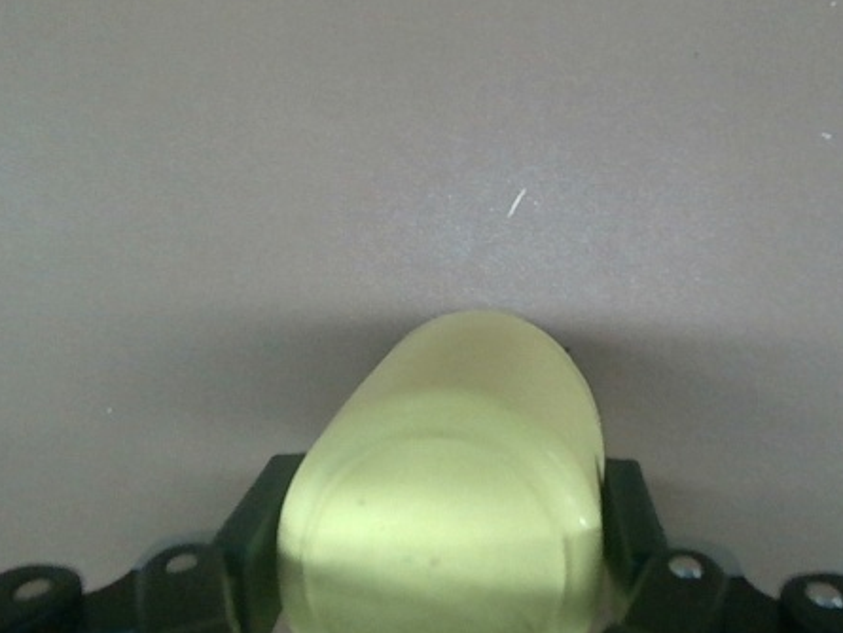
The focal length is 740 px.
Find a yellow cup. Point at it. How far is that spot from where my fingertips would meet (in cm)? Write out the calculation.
Where the fingertips would meet: pixel (460, 495), depth ≈ 16.4 cm
Yellow cup: pixel (438, 539), depth ≈ 12.6 cm
Ahead = object depth − fingertip depth = 12.6 − 16.4 = -3.8 cm
Right of the fingertips ≈ -0.1 cm
Down from the fingertips ≈ -0.6 cm
Total distance = √(ahead² + right² + down²) = √((-3.8)² + (-0.1)² + (-0.6)²) = 3.8 cm
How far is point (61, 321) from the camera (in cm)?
21.5
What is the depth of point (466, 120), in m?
0.216
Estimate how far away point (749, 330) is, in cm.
20.6
